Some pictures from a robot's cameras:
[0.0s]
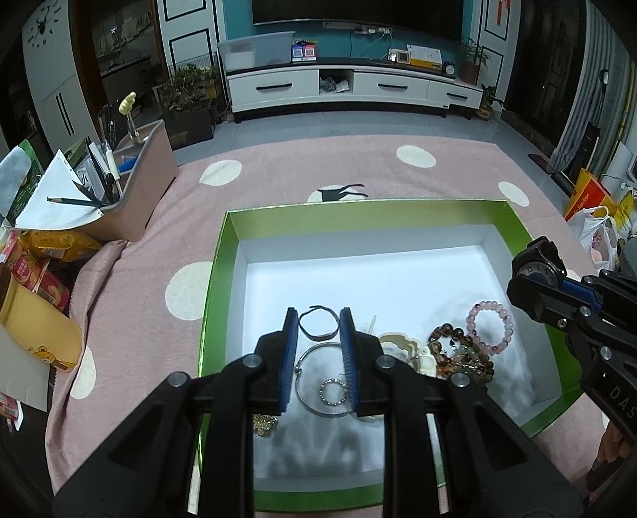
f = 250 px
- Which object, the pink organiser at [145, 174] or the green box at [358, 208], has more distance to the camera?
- the pink organiser
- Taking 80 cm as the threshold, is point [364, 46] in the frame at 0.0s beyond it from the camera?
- yes
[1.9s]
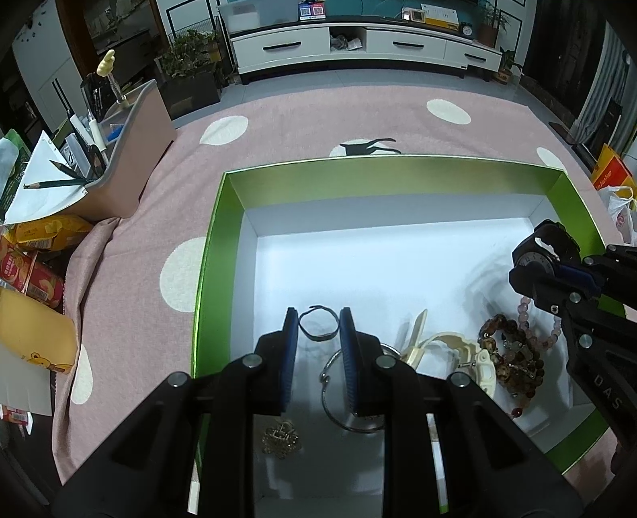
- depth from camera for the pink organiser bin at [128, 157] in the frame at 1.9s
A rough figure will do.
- approx. 20 cm
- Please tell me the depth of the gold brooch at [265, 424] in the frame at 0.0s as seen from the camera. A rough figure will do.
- approx. 14 cm
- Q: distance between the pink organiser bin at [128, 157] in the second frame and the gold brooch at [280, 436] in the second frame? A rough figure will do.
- approx. 31 cm
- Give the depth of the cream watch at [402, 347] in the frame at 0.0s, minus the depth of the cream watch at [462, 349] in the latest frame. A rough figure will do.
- 5 cm
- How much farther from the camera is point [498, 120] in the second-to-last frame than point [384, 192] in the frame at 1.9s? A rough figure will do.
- 169 cm
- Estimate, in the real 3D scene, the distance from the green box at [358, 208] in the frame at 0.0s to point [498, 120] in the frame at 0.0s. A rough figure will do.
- approx. 293 cm
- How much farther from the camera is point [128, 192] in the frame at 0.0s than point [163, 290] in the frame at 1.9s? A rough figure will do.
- 6 cm
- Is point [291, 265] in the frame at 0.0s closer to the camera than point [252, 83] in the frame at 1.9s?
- yes
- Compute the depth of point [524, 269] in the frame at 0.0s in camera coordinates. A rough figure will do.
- approx. 10 cm
